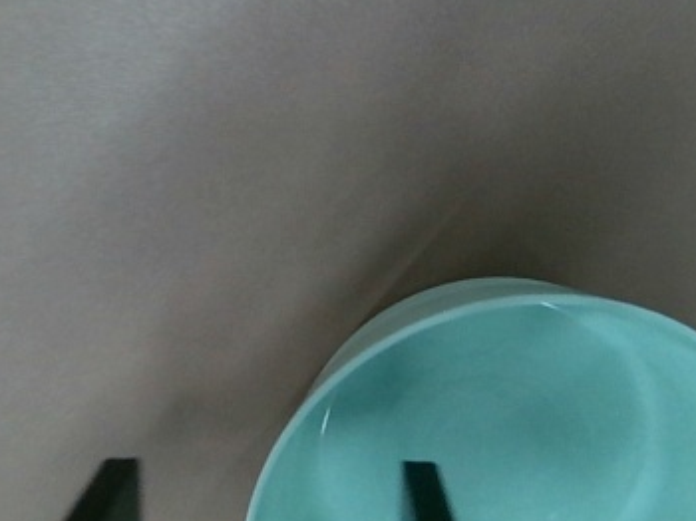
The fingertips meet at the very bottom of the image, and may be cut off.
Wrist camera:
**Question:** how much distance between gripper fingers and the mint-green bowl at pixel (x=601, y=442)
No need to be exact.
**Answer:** ~9 cm

